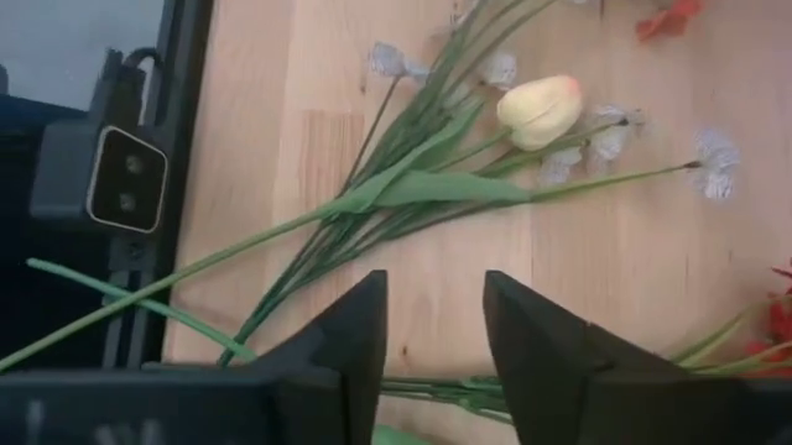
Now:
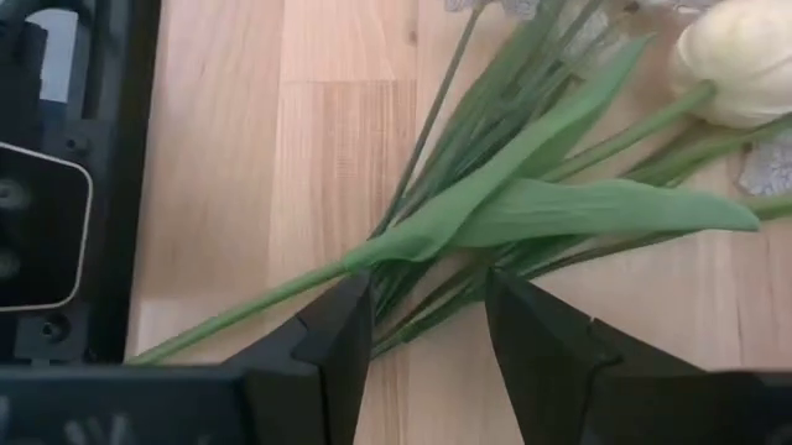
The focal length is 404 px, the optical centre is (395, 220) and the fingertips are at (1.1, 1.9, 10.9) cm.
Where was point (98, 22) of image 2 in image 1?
[167, 67]
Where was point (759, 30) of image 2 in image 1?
[525, 101]
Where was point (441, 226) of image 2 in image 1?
[370, 194]
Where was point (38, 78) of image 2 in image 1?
[140, 99]
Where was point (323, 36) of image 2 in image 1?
[310, 85]
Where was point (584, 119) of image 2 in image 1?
[449, 140]
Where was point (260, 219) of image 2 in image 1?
[267, 189]
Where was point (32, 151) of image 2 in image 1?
[141, 140]
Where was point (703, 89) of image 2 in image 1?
[506, 129]
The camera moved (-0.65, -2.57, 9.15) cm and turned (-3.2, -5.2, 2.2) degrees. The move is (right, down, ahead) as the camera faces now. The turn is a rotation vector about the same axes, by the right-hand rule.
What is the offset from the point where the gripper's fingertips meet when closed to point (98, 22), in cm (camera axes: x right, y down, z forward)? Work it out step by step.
Match in image 1: (167, 67)
Lens distortion: small
Without the rotation = (167, 67) rotated by (3.2, 5.2, -2.2) degrees = (203, 56)
Disparity in x = 203 - 98 = 105 px
Pixels from centre = 203 - 395 = -192 px
Depth = (focal length × move right - pixels from centre × move ahead) / disparity = (404 × (-0.65) - (-192) × 9.15) / 105 = (-262.6 - (-1756.8)) / 105 = 1494.2 / 105 = 14.2 cm
Right of the camera ≈ -10.6 cm
Down from the camera ≈ -7.1 cm
Offset = (right, down, depth) - fingertips = (-10.6, -7.1, 14.2) - (1.1, 1.9, 10.9) = (-11.7, -9.0, 3.3) cm
If I closed now, would that point be between the fingertips? no
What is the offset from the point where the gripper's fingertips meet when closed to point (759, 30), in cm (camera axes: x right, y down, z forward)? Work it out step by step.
Match in image 1: (525, 101)
Lens distortion: small
Without the rotation = (525, 101) rotated by (3.2, 5.2, -2.2) degrees = (564, 66)
Disparity in x = 564 - 759 = -195 px
Pixels from centre = 564 - 395 = 169 px
Depth = (focal length × move right - pixels from centre × move ahead) / disparity = (404 × (-0.65) - 169 × 9.15) / (-195) = (-262.6 - 1546.35) / (-195) = -1808.95 / (-195) = 9.3 cm
Right of the camera = (x - centre x) × depth / focal length = (759 - 395) × 9.3 / 404 = 8.4 cm
Down from the camera = (y - centre y) × depth / focal length = (30 - 220) × 9.3 / 404 = -4.4 cm
Offset = (right, down, depth) - fingertips = (8.4, -4.4, 9.3) - (1.1, 1.9, 10.9) = (7.3, -6.3, -1.6) cm
If I closed now, would that point be between the fingertips? no
